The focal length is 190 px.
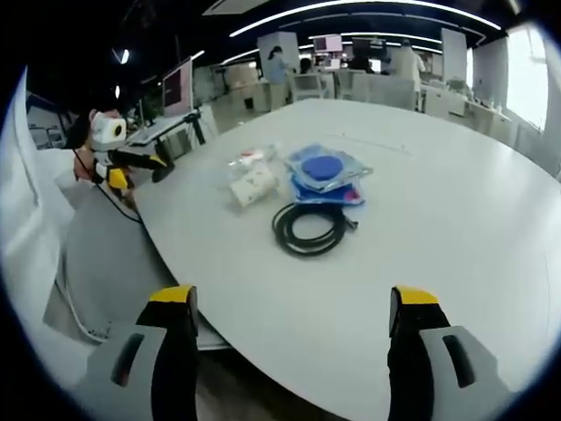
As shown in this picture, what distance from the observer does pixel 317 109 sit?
2.854 feet

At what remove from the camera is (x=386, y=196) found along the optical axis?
322mm

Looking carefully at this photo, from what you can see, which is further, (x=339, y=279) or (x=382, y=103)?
(x=382, y=103)

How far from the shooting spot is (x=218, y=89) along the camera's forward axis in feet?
15.04

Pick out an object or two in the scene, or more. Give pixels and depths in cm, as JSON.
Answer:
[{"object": "wall screens", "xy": [331, 43], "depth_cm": 238.6}]

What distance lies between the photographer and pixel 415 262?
0.704ft

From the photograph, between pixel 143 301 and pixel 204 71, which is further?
pixel 204 71

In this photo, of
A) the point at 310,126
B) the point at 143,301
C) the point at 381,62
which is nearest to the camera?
the point at 143,301

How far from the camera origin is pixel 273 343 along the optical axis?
0.593 feet

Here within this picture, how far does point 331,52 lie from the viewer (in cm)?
255.7

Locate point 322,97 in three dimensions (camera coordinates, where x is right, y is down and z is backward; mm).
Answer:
(638, -1747, -2542)

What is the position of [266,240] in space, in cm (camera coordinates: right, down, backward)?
(-2.2, 4.7, -30.0)

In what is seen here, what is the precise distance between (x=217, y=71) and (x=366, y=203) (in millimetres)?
5986

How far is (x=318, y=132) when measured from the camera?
23.95 inches

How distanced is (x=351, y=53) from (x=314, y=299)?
12.855 ft

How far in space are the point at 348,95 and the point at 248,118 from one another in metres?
2.42

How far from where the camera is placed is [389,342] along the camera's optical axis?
0.491 feet

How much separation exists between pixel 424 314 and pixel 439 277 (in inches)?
7.81
